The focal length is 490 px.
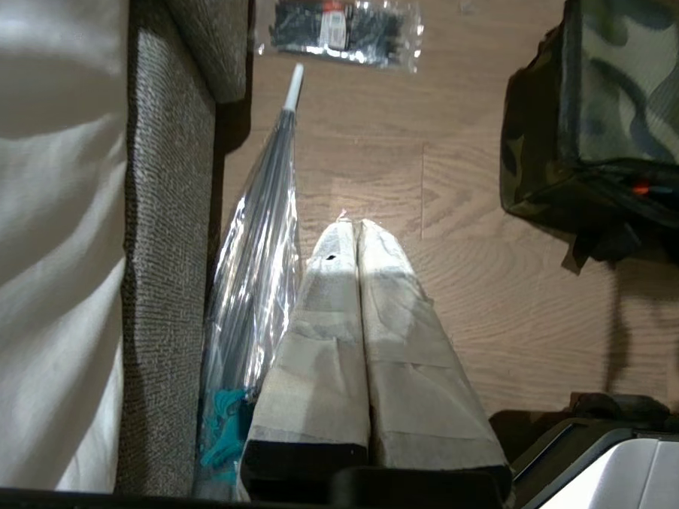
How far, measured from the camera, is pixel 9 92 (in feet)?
0.588

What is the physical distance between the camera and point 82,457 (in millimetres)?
239

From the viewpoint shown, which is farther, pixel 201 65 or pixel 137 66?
pixel 201 65

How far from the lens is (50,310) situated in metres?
0.215

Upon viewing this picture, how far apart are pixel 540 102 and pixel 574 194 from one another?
118 mm

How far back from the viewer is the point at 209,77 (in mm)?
461

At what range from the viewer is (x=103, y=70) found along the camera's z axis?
0.258m

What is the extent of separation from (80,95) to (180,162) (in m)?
0.160

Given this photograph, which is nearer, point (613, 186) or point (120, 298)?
point (120, 298)

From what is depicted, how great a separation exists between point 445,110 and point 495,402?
0.389 metres

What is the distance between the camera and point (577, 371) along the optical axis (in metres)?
0.632

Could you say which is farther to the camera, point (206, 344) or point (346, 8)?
point (346, 8)

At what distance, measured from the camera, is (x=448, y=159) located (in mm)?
663

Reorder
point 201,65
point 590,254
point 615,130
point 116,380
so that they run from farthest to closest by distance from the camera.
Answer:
1. point 590,254
2. point 615,130
3. point 201,65
4. point 116,380

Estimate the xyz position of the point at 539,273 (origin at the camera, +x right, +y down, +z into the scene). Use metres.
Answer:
(0.257, 0.025, 0.647)

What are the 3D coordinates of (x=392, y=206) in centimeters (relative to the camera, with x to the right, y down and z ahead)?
(6.9, -6.3, 65.0)

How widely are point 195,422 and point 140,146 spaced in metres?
0.284

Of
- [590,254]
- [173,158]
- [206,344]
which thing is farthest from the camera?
[590,254]

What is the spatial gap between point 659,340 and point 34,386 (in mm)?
700

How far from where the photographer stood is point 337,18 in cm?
66.6

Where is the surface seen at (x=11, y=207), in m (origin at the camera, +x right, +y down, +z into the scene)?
(-0.128, -0.019, 0.180)

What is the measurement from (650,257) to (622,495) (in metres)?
0.389

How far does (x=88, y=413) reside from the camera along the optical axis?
0.245m
